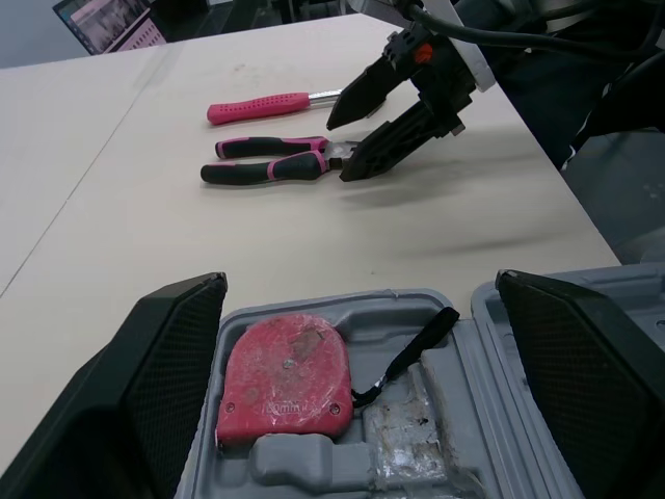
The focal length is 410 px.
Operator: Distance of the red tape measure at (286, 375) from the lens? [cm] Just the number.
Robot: 19.3
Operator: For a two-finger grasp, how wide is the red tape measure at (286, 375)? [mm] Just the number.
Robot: 60
